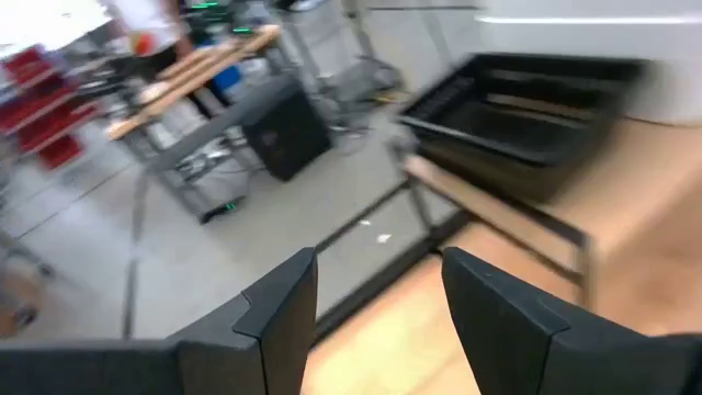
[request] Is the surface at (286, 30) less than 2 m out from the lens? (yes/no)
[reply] No.
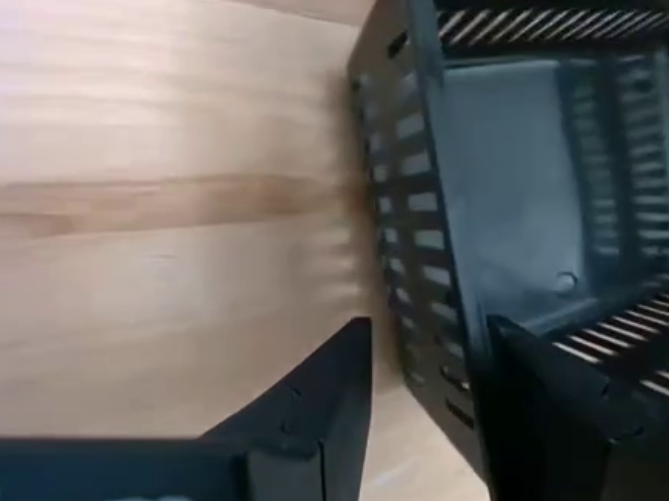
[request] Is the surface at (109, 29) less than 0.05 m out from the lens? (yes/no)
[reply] No.
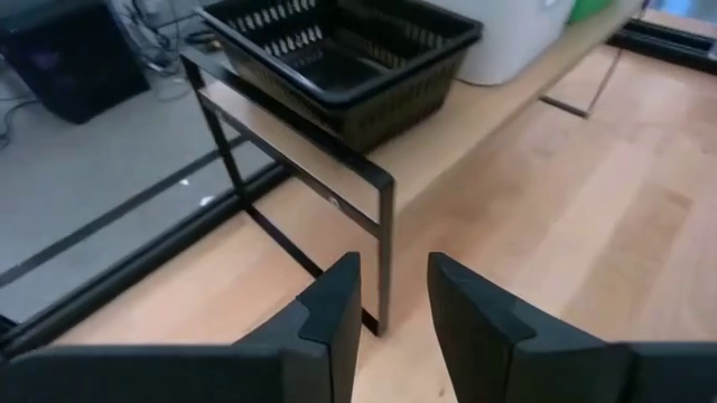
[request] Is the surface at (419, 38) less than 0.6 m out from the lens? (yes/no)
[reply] Yes.
